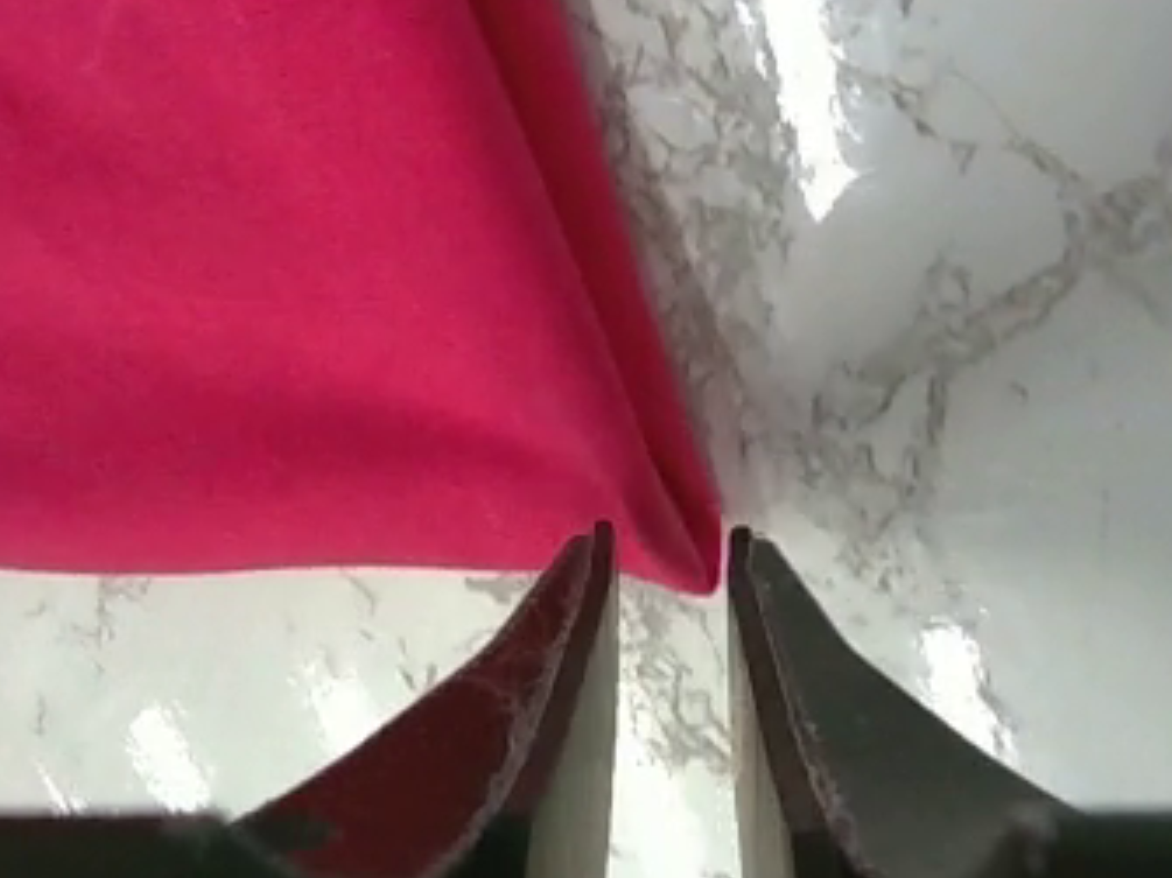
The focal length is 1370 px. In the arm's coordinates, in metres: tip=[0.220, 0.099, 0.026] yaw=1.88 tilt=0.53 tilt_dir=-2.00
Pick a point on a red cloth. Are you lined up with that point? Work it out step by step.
Red cloth: at (89, 173)
Spot straight below the gripper: (710, 510)
Error right in the image: about -0.078 m
Error up in the image: about 0.032 m
Image right, in the arm's axes = (cos(yaw), sin(yaw)) = (cos(1.88), sin(1.88)) = (-0.304, 0.953)
Image up, in the arm's axes = (-sin(yaw), cos(yaw)) = (-0.953, -0.304)
Move = error right * image right + error up * image up = -0.078 * (-0.304, 0.953) + 0.032 * (-0.953, -0.304) = (-0.007, -0.084) m
Goal = tip + move = (0.220, 0.099) + (-0.007, -0.084) = (0.213, 0.015) m
Length of the move = sqrt((-0.007)^2 + (-0.084)^2) = 0.084 m
Lined up (within 0.02 m)? 0.084 >= 0.02, so no
